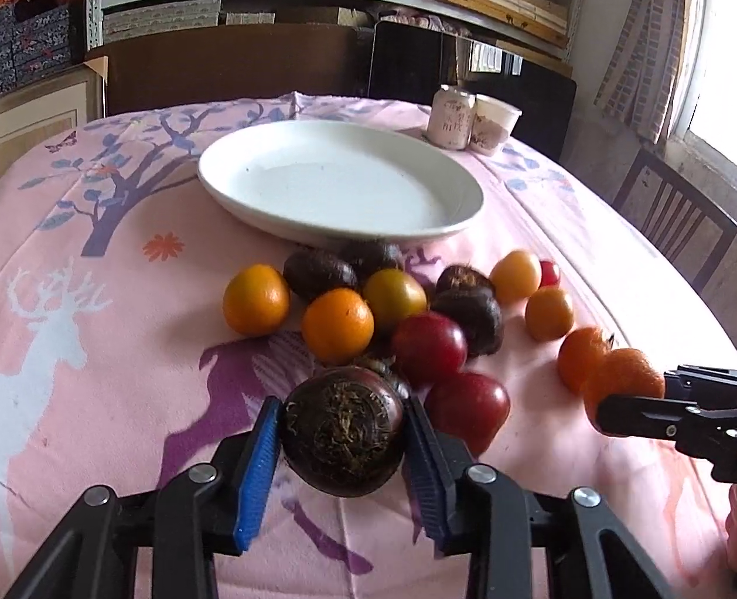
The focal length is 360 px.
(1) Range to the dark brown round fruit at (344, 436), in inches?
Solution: 3.8
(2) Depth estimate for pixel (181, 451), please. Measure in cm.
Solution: 13.6
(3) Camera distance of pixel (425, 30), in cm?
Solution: 94.1
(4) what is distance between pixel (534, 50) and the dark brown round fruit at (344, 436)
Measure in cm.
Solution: 173.7
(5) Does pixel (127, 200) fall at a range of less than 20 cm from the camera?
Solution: no
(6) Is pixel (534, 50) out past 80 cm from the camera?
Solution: yes
